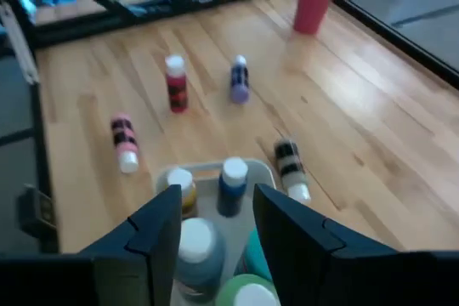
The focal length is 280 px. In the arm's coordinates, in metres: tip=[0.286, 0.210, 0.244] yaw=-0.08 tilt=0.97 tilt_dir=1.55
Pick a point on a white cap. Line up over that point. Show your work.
White cap: at (197, 235)
Spot straight below the gripper: (224, 293)
Offset right in the image: about -0.020 m
Offset up in the image: about 0.019 m
Image right, in the arm's axes = (cos(yaw), sin(yaw)) = (cos(-0.08), sin(-0.08)) = (0.997, -0.080)
Image up, in the arm's axes = (-sin(yaw), cos(yaw)) = (0.080, 0.997)
Move = offset right * image right + offset up * image up = -0.020 * (0.997, -0.080) + 0.019 * (0.080, 0.997) = (-0.018, 0.021) m
Target = tip + move = (0.286, 0.210) + (-0.018, 0.021) = (0.268, 0.231) m
Length of the move = sqrt((-0.018)^2 + 0.021^2) = 0.028 m
Lined up to begin with (within 0.02 m)? 0.028 >= 0.02, so no
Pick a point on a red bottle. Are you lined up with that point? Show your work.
Red bottle: at (173, 60)
Spot straight below the gripper: (224, 293)
Offset right in the image: about -0.063 m
Offset up in the image: about 0.305 m
Image right, in the arm's axes = (cos(yaw), sin(yaw)) = (cos(-0.08), sin(-0.08)) = (0.997, -0.080)
Image up, in the arm's axes = (-sin(yaw), cos(yaw)) = (0.080, 0.997)
Move = offset right * image right + offset up * image up = -0.063 * (0.997, -0.080) + 0.305 * (0.080, 0.997) = (-0.038, 0.309) m
Target = tip + move = (0.286, 0.210) + (-0.038, 0.309) = (0.248, 0.519) m
Length of the move = sqrt((-0.038)^2 + 0.309^2) = 0.311 m
Lined up (within 0.02 m)? 0.311 >= 0.02, so no
